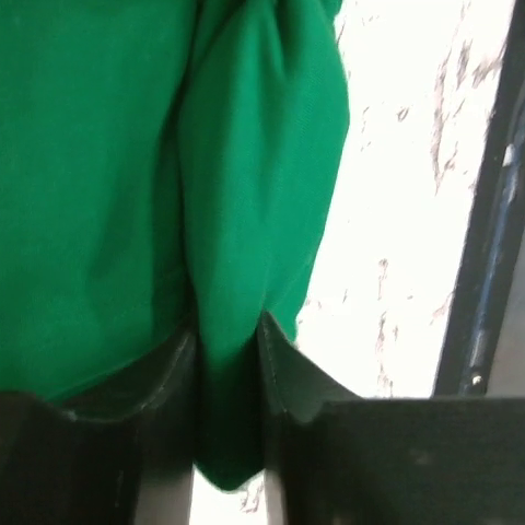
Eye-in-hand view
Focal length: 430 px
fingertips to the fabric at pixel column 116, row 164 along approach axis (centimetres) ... 2.7
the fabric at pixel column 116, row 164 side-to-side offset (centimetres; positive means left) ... 3.4
